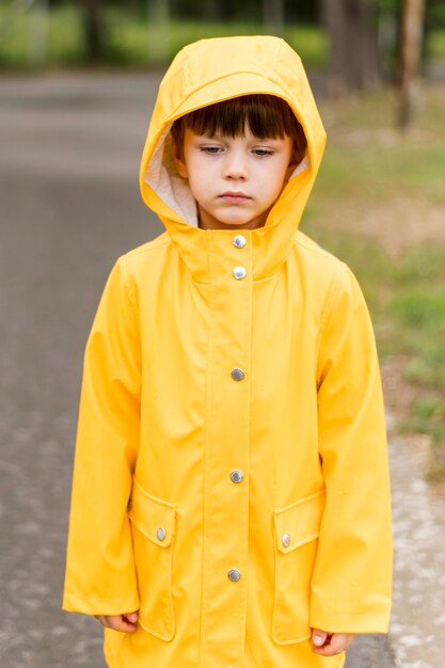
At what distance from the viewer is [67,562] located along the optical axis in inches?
102

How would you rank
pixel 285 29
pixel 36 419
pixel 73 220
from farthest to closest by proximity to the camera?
1. pixel 285 29
2. pixel 73 220
3. pixel 36 419

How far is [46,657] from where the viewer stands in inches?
130

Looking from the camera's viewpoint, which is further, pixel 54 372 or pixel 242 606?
pixel 54 372

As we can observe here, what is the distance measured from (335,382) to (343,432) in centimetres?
10

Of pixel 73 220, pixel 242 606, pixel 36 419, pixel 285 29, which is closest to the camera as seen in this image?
pixel 242 606

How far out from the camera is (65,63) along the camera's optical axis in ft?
102

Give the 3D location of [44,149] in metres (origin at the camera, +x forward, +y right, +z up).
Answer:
(13.64, -1.85, 1.91)

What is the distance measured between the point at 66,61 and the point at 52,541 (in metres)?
28.5

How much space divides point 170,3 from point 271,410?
39.7 metres

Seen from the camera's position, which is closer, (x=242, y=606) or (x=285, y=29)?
(x=242, y=606)

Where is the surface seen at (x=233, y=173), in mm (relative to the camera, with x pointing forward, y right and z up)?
(2381, 19, 291)

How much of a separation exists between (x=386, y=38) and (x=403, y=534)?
28.6m

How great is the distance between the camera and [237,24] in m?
39.3

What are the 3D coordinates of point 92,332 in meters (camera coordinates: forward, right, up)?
(2.52, -0.25, 0.00)

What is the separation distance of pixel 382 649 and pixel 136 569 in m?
0.97

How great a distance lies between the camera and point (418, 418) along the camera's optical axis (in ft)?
15.6

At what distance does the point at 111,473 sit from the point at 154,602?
0.26 meters

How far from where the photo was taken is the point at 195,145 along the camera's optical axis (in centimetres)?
245

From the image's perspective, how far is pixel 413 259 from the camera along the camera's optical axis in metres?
7.59

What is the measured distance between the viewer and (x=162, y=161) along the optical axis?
103 inches

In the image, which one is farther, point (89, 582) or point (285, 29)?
point (285, 29)

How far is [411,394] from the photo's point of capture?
509 centimetres
